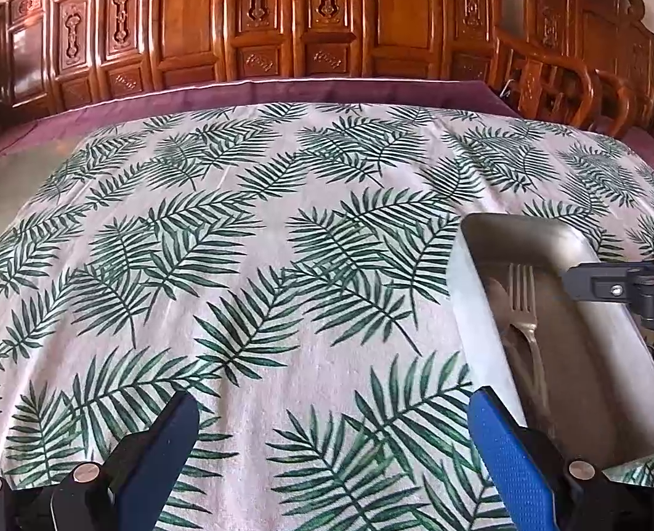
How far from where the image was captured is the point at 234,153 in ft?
1.526

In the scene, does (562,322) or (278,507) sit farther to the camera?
(562,322)

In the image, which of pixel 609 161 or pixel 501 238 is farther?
pixel 609 161

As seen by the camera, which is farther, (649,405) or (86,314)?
(86,314)

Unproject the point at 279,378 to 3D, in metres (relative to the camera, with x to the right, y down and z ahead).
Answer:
(-0.031, 0.073, 0.236)

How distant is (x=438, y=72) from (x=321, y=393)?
121.7cm

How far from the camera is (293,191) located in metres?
0.396

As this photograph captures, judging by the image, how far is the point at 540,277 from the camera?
0.981ft

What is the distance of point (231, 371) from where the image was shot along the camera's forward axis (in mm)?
239

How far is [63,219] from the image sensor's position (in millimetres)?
372

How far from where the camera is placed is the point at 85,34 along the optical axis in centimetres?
97.3

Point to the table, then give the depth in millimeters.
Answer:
[243,267], 311 millimeters

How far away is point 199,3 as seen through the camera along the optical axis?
3.202ft

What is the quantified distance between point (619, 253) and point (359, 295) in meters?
0.315

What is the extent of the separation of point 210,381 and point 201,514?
0.088 meters

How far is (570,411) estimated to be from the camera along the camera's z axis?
0.690 ft

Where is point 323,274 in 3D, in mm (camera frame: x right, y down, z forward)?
(-3, 7, 306)

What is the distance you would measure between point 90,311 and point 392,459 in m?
0.261
